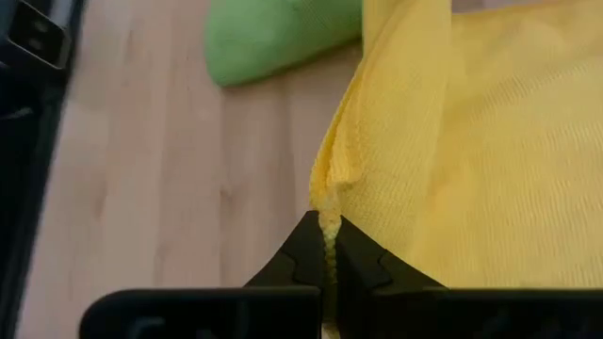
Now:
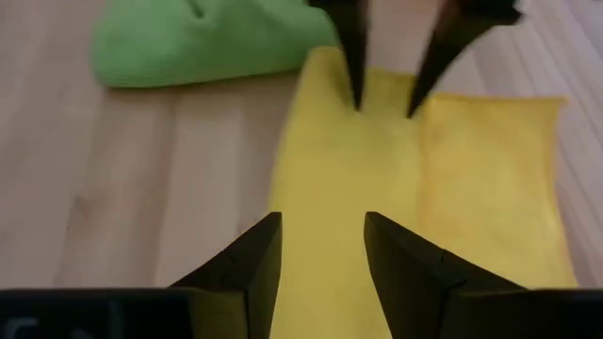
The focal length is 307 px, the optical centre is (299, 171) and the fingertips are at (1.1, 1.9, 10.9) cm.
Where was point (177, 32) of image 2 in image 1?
[274, 12]
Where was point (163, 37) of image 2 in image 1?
[257, 23]
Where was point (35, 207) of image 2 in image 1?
[193, 202]
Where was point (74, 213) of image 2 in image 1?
[222, 204]
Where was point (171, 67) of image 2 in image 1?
[272, 53]
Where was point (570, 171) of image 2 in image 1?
out of view
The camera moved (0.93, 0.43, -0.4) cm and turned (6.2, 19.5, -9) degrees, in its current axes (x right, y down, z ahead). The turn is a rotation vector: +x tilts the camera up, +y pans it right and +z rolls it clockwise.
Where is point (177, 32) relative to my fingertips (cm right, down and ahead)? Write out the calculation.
In image 1: (274, 12)
Lens distortion: small, but the parallax is too slight for a reliable depth
Estimated depth: about 19.7 cm
Right of the camera = (x - centre x) * depth / focal length = (177 - 299) * 19.7 / 307 = -7.8 cm
Down from the camera = (y - centre y) * depth / focal length = (32 - 171) * 19.7 / 307 = -8.9 cm
Offset = (right, down, depth) - fingertips = (-7.8, -8.9, 19.7) - (1.1, 1.9, 10.9) = (-8.9, -10.8, 8.8) cm
Between the fingers? no
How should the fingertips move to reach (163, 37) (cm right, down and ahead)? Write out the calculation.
In image 1: (257, 23)
Lens distortion: small, but the parallax is too slight for a reliable depth
Estimated depth: about 19.6 cm
Right of the camera: about -8.8 cm
Down from the camera: about -8.7 cm
Offset = (right, down, depth) - fingertips = (-8.8, -8.7, 19.6) - (1.1, 1.9, 10.9) = (-9.9, -10.6, 8.7) cm
Between the fingers? no
